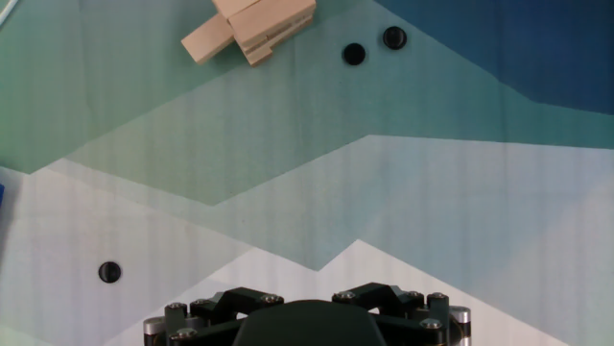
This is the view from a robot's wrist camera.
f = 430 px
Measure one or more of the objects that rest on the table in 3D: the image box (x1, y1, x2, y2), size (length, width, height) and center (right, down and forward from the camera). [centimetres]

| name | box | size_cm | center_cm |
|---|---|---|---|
| wooden block | [246, 46, 272, 67] | [2.4, 1.0, 2.6] | [-4.7, -11.5, 43.4] |

